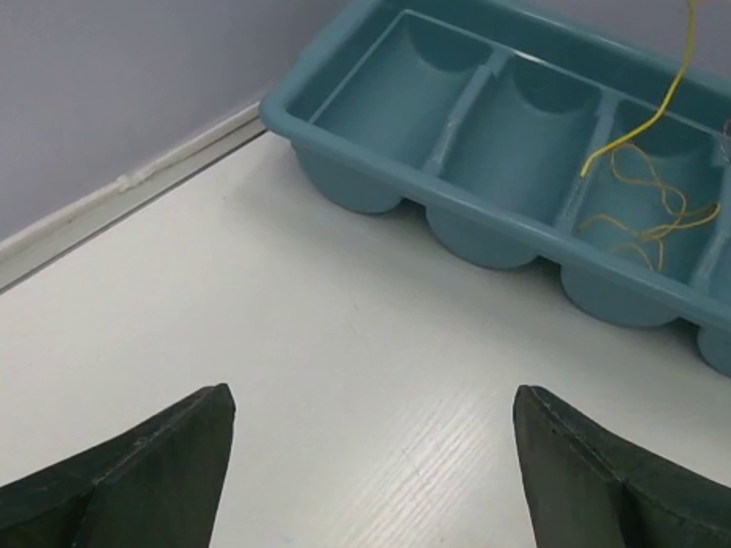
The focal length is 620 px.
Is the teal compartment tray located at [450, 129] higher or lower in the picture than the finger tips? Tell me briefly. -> The teal compartment tray located at [450, 129] is higher in the picture.
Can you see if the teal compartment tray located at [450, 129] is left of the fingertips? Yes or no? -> no
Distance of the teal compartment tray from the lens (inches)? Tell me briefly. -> That's 21 inches.
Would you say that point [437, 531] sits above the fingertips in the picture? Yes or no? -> No.
